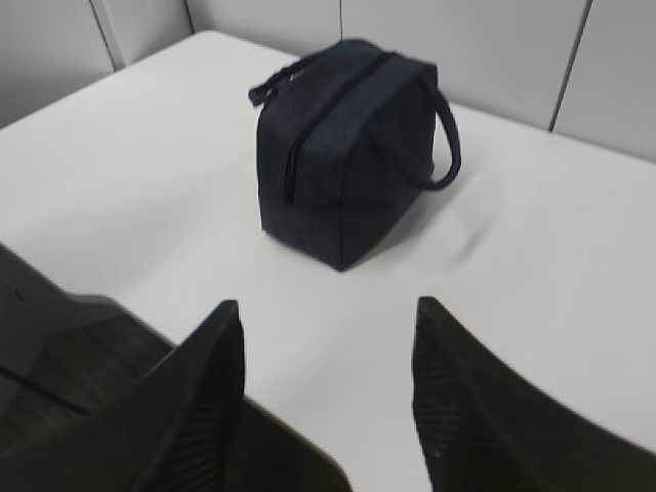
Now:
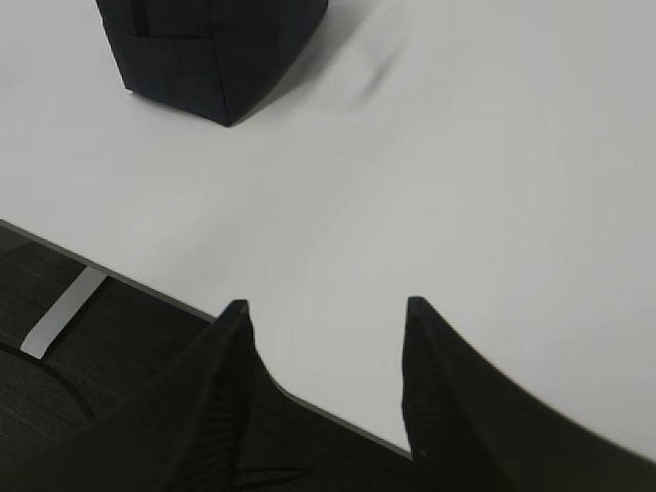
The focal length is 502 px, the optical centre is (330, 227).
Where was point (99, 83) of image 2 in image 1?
[243, 223]
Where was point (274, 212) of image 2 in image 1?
[375, 357]
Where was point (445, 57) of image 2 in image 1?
[534, 228]
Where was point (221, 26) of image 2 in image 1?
[350, 204]
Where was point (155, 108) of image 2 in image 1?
[284, 249]
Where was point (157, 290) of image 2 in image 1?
[275, 415]
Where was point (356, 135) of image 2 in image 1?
[449, 293]
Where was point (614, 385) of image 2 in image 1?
out of view
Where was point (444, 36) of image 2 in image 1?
[534, 207]
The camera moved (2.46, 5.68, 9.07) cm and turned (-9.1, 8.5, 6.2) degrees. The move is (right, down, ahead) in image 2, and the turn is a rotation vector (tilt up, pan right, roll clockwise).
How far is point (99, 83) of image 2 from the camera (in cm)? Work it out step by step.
In image 1: (243, 223)
Lens distortion: small
With the camera's turn undone = (243, 223) rotated by (9.1, -8.5, -6.2) degrees = (158, 155)
Parallax in y = 155 - 83 = 72 px
Pixels from centre = 155 - 227 = -72 px
Depth = (focal length · move down - pixels from centre · move ahead) / parallax = (502 · 5.68 - (-72) · 9.07) / 72 = (2851.36 - (-653.04)) / 72 = 3504.4 / 72 = 48.7 cm
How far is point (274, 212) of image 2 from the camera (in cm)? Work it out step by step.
In image 1: (375, 357)
Lens distortion: small
With the camera's turn undone = (375, 357) rotated by (9.1, -8.5, -6.2) degrees = (309, 273)
Parallax in y = 273 - 212 = 61 px
Pixels from centre = 273 - 227 = 46 px
Depth = (focal length · move down - pixels from centre · move ahead) / parallax = (502 · 5.68 - 46 · 9.07) / 61 = (2851.36 - 417.22) / 61 = 2434.14 / 61 = 39.9 cm
